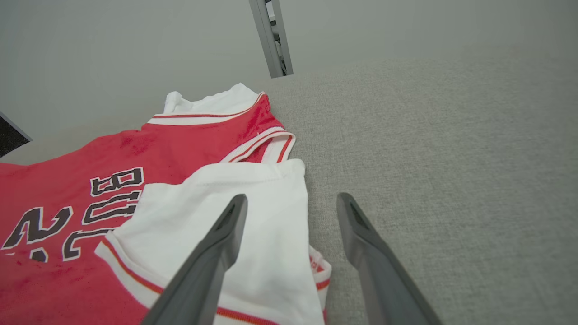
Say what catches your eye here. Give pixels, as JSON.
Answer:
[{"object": "folded white sleeve", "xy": [253, 217]}]

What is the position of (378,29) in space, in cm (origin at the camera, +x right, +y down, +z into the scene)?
(22.2, -37.2, 54.3)

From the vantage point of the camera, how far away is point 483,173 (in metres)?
0.145

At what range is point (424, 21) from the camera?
52.1 centimetres

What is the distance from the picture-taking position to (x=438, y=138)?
0.173 metres

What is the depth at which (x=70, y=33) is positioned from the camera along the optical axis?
56.2 cm

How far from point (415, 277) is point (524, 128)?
0.158 metres

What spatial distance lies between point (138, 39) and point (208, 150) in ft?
1.928

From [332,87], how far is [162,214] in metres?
0.232

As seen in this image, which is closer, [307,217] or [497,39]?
[307,217]

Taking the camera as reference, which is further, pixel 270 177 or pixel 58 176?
pixel 58 176

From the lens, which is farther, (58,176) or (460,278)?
(58,176)

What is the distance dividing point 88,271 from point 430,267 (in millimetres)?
219

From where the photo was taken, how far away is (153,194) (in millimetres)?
179

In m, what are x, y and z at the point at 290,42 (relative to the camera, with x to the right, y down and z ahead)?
(0.005, -0.361, 0.582)

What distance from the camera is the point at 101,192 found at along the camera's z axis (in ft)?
0.693

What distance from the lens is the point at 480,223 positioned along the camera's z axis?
124mm

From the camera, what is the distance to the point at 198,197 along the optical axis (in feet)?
0.540
